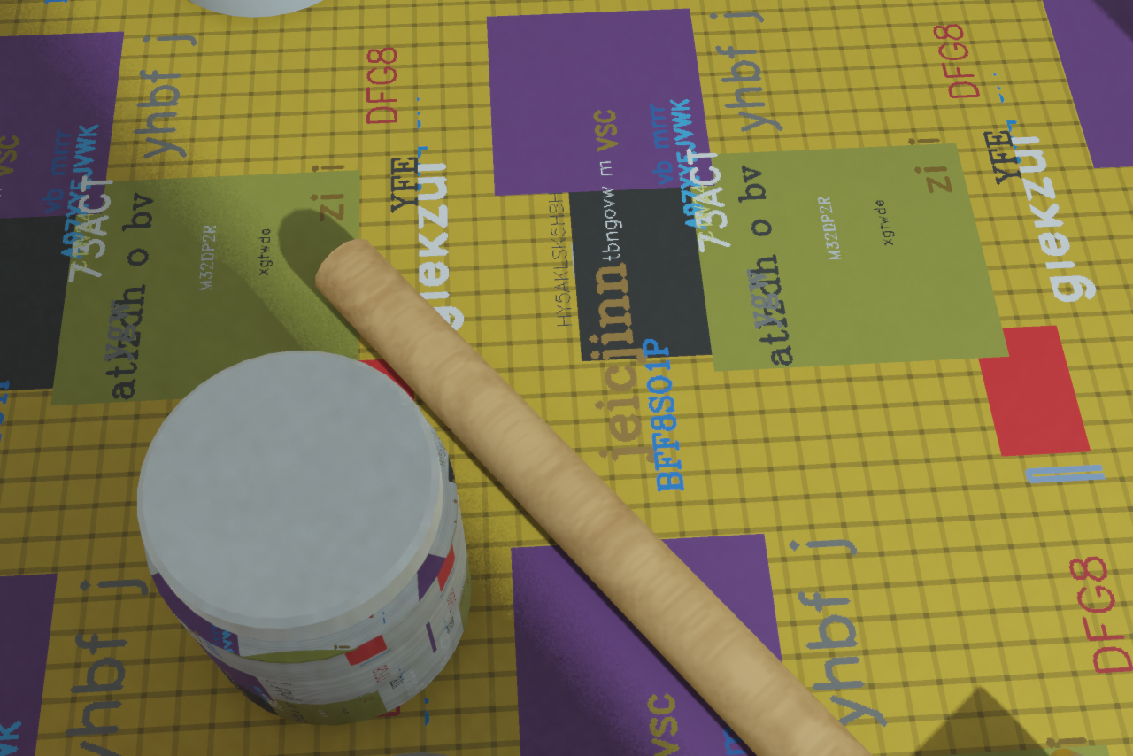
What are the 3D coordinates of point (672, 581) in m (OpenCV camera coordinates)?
(0.032, 0.062, 0.398)

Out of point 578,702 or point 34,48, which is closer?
point 578,702

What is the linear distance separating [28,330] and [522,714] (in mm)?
224

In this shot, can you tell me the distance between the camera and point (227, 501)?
0.333 metres

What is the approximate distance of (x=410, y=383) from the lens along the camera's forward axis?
1.447 ft

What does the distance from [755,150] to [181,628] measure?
0.896 feet

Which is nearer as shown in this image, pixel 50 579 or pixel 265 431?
pixel 265 431

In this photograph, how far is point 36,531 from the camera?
0.431m

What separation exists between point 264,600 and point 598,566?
0.119m

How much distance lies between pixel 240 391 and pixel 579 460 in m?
0.119

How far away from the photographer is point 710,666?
15.29 inches

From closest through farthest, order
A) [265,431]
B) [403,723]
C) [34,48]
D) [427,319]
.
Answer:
[265,431]
[403,723]
[427,319]
[34,48]

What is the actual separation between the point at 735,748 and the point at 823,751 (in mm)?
34

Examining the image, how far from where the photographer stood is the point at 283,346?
0.464 m

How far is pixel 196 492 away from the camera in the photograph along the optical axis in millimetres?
334

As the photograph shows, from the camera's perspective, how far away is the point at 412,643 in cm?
36.1

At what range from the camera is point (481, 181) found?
49.8cm

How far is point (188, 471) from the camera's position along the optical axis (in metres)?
0.337

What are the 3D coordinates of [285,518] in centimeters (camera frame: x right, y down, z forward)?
(-7.1, 3.5, 33.1)

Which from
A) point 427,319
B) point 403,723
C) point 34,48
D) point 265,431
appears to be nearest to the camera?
point 265,431

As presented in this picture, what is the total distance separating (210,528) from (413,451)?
0.054 meters

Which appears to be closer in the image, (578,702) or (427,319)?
(578,702)

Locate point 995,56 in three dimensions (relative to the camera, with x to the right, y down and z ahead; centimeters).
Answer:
(17.3, -13.0, 53.0)
